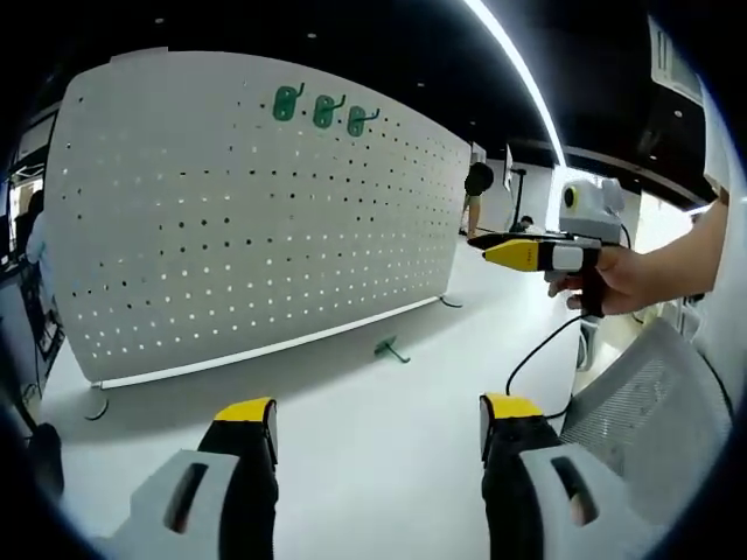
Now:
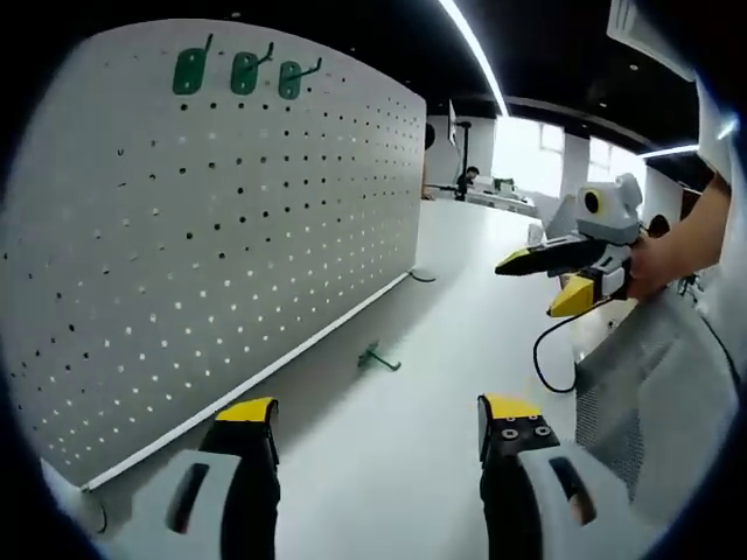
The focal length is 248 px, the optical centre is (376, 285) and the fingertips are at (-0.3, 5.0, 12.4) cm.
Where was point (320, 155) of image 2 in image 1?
[374, 182]
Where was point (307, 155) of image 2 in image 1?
[364, 180]
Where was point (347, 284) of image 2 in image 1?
[381, 290]
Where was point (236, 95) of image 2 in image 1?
[317, 127]
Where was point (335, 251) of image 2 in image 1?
[376, 259]
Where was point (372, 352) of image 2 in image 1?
[389, 344]
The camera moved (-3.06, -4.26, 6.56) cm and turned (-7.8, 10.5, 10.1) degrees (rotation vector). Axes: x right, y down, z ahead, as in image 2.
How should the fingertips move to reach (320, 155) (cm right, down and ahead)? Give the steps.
In image 1: (374, 182)
Lens distortion: too large to triangulate
Depth by eye ≈ 23.7 cm
Right of the camera ≈ -6.0 cm
Down from the camera ≈ -14.0 cm
From the fingertips = (right, down, depth) - fingertips = (-6.0, -14.0, 23.7) - (-0.3, 5.0, 12.4) = (-5.7, -19.0, 11.3) cm
Is that point where the fingertips would close? no
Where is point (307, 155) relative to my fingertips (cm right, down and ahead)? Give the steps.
In image 1: (364, 180)
Lens distortion: too large to triangulate
Depth by eye ≈ 22.3 cm
Right of the camera ≈ -7.1 cm
Down from the camera ≈ -13.4 cm
From the fingertips = (right, down, depth) - fingertips = (-7.1, -13.4, 22.3) - (-0.3, 5.0, 12.4) = (-6.8, -18.4, 9.9) cm
Is that point where the fingertips would close? no
